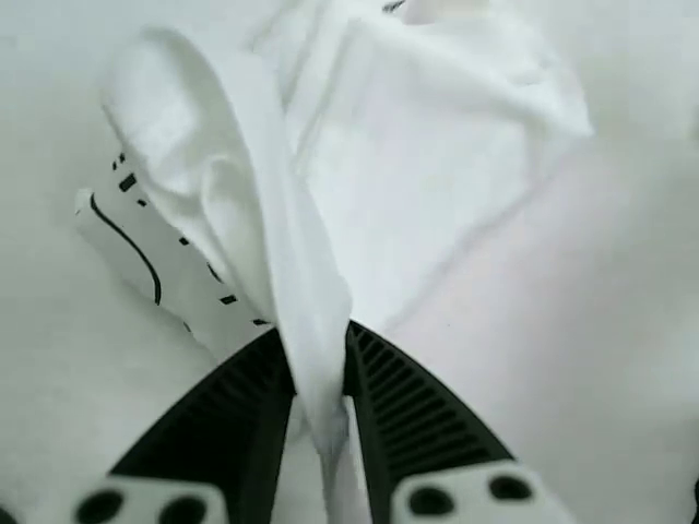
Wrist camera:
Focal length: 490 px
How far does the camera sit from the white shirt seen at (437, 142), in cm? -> The white shirt seen at (437, 142) sits about 20.5 centimeters away.
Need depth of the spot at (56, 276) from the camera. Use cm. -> Looks like 22.9 centimeters.
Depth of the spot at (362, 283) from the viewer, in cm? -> Approximately 22.9 centimeters.
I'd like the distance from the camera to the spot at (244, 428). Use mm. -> I'd estimate 100 millimeters.
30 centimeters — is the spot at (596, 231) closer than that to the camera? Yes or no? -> Yes
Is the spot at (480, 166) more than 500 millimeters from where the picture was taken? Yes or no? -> No
